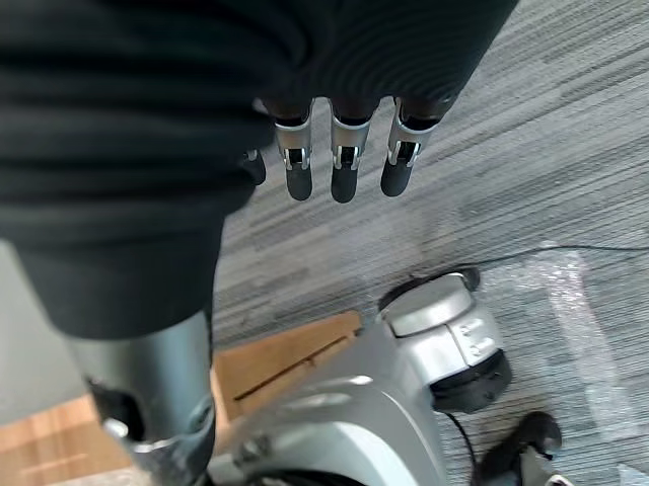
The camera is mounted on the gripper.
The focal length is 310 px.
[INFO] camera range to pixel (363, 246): 70.7 cm
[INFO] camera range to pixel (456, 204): 63.9 cm
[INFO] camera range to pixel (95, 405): 7.4 cm
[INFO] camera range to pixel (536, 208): 58.9 cm
